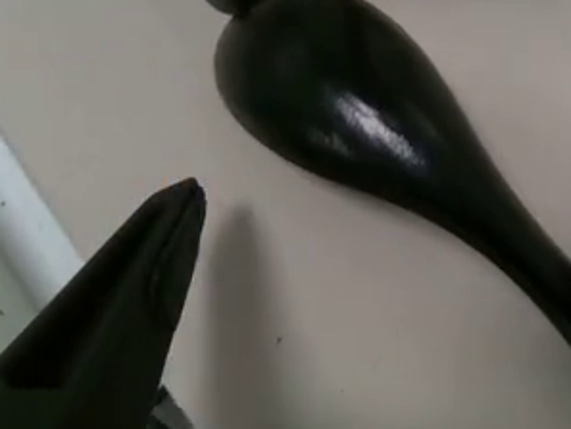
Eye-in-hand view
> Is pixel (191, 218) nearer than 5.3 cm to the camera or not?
No.
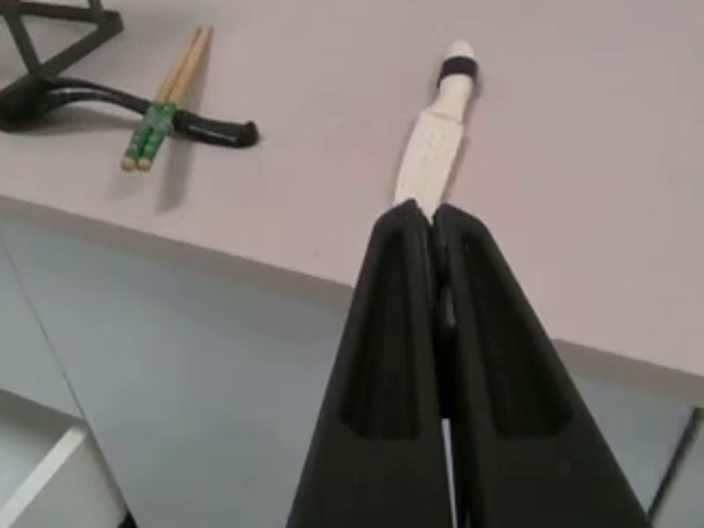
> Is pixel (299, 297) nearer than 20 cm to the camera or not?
No.
